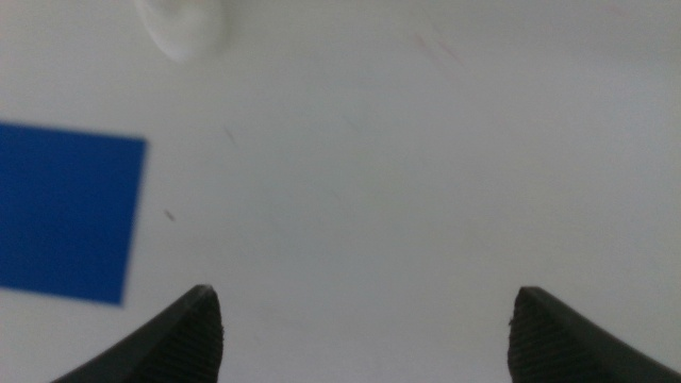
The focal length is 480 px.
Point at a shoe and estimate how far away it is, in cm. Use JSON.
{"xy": [183, 25], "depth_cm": 31.5}
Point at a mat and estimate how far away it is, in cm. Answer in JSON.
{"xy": [64, 213], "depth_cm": 30.1}
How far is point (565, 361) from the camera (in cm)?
9.3
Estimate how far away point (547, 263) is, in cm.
26.8
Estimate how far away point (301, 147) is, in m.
0.29
